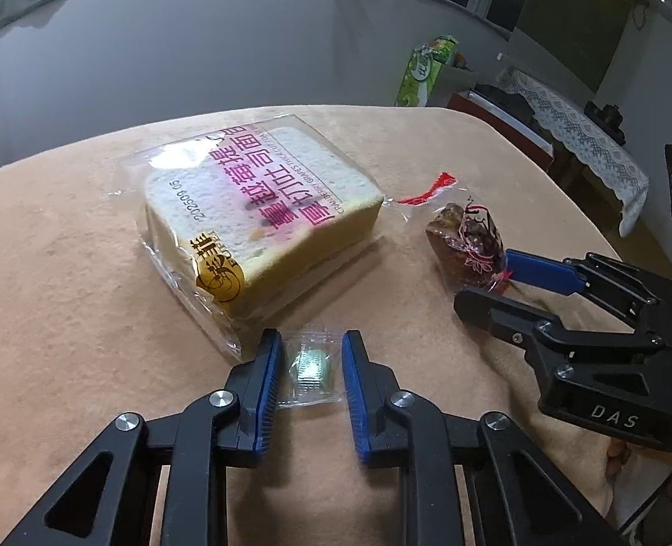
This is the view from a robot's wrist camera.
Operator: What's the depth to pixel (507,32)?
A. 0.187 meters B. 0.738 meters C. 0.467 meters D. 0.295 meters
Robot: B
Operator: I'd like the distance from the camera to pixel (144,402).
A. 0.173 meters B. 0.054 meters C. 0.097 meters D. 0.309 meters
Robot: C
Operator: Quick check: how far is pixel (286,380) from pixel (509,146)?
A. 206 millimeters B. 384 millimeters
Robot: B
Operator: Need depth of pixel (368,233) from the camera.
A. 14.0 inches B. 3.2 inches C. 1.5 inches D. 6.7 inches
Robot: D
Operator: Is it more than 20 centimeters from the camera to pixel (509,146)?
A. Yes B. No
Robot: A
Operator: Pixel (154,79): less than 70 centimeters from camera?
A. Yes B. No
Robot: A
